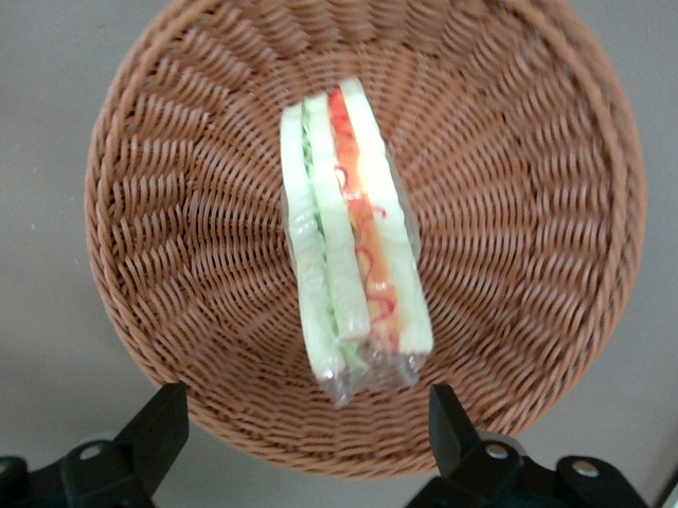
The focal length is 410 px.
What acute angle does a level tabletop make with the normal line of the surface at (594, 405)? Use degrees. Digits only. 90
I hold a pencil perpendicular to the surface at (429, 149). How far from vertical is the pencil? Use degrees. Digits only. 3
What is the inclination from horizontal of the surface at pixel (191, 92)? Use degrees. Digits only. 63
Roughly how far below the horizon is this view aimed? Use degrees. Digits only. 77
